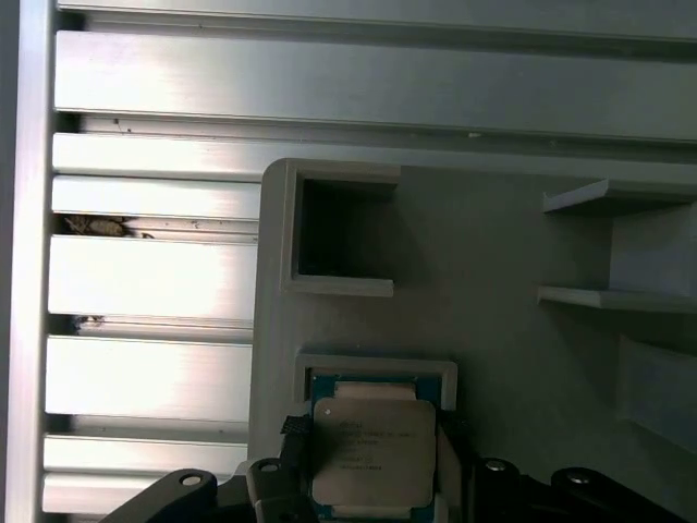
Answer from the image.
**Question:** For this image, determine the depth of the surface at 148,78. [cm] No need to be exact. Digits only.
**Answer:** 16

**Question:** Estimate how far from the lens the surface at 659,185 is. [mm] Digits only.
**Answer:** 126

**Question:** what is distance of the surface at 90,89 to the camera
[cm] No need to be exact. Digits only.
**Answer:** 16

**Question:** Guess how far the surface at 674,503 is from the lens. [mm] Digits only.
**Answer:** 166

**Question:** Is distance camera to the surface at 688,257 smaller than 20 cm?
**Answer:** yes

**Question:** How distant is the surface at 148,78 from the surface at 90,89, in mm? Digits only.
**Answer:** 23

